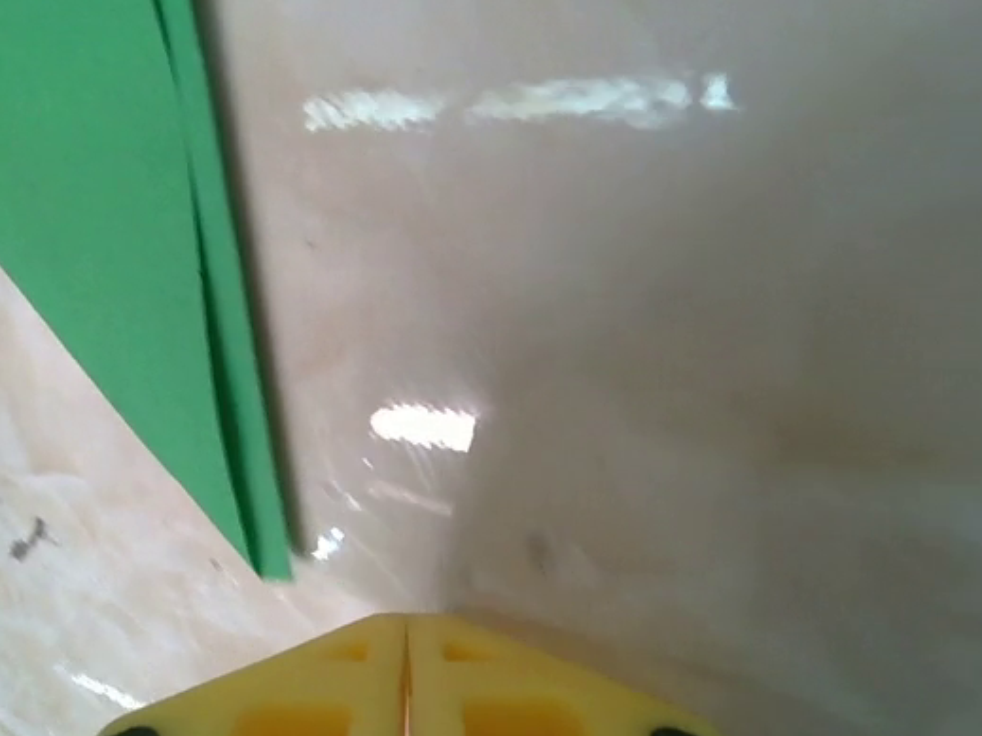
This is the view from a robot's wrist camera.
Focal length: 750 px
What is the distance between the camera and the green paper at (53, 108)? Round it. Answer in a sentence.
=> That's 10 cm.
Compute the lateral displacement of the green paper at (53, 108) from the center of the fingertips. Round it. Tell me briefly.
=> Around 5 cm left.
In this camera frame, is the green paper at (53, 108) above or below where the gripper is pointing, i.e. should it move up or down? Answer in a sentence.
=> The answer is up.
